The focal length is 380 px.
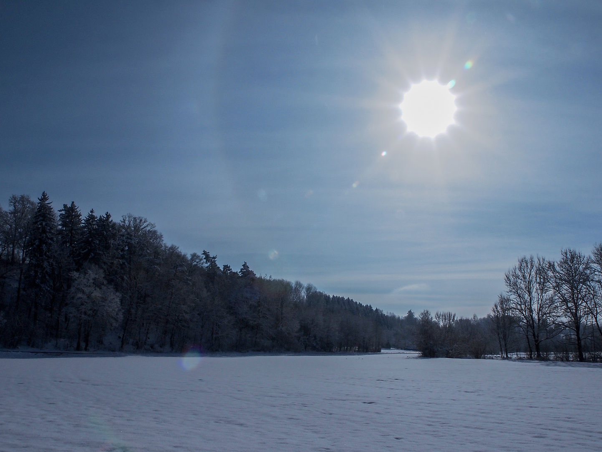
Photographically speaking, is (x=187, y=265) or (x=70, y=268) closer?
(x=70, y=268)

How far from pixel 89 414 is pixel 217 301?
62411 millimetres

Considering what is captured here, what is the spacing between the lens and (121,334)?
2298 inches

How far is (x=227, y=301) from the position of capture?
251ft

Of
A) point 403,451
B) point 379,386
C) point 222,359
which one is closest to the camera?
point 403,451

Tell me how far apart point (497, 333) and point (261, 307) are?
4387 centimetres

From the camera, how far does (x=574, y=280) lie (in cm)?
4063

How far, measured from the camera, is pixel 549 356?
44133mm

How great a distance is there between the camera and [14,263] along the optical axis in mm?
57347

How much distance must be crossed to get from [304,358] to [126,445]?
158ft

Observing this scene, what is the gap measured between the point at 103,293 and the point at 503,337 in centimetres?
5894

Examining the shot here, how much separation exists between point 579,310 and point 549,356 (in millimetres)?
6912

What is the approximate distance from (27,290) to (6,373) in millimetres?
42534

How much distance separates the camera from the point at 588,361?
36.5 metres

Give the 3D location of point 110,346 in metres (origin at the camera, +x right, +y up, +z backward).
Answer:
(-27.00, -16.99, -53.23)

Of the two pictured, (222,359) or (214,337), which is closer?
(222,359)

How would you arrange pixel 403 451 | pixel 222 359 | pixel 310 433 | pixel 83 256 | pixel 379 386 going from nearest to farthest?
pixel 403 451 → pixel 310 433 → pixel 379 386 → pixel 222 359 → pixel 83 256

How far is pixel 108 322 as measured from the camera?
4828cm

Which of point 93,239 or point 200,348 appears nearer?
point 93,239

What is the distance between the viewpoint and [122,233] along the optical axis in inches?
2254

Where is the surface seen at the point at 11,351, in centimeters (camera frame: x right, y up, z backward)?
(-2921, -1264, -3809)

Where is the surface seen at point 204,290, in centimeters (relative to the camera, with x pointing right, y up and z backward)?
(-1755, -1169, -6809)

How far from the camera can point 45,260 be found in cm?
5014
